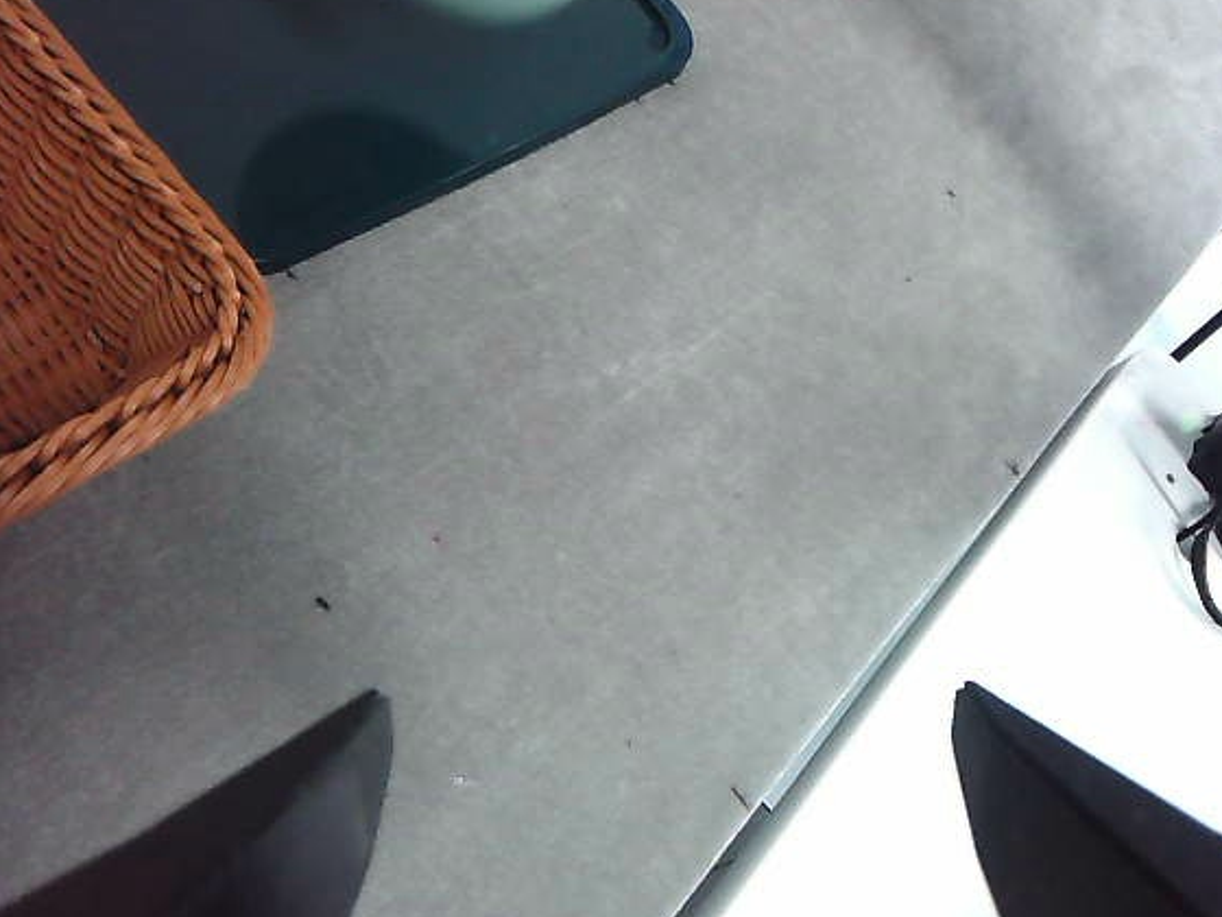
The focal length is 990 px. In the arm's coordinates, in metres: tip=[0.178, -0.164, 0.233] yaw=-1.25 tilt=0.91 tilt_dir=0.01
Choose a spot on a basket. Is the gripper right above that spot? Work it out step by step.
Basket: at (114, 304)
Where the gripper would land: (425, 889)
Error right in the image ≈ -0.116 m
Error up in the image ≈ 0.159 m
Image right, in the arm's axes = (cos(yaw), sin(yaw)) = (cos(-1.25), sin(-1.25)) = (0.315, -0.949)
Image up, in the arm's axes = (-sin(yaw), cos(yaw)) = (0.949, 0.315)
Move = error right × image right + error up × image up = -0.116 × (0.315, -0.949) + 0.159 × (0.949, 0.315) = (0.114, 0.160) m
Target = tip + move = (0.178, -0.164) + (0.114, 0.160) = (0.292, -0.004) m
Length of the move = √(0.114² + 0.160²) = 0.196 m
Lined up (within 0.02 m)? 0.196 ≥ 0.02, so no
